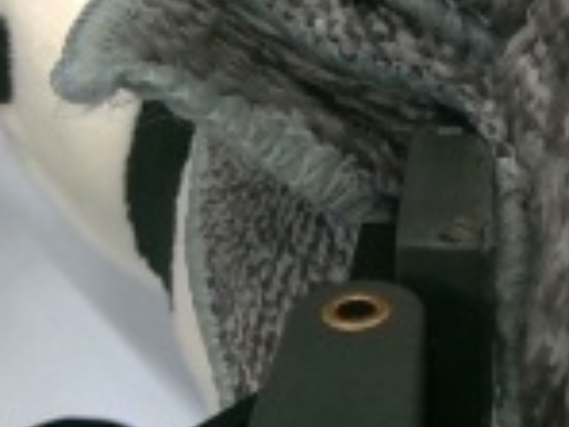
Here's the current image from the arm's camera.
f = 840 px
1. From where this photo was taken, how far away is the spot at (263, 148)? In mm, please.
approximately 102 mm
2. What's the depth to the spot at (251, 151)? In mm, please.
approximately 105 mm
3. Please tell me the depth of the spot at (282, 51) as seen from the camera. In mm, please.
approximately 101 mm
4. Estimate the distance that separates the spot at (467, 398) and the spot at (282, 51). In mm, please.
approximately 47 mm
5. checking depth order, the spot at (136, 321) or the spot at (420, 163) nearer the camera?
the spot at (420, 163)
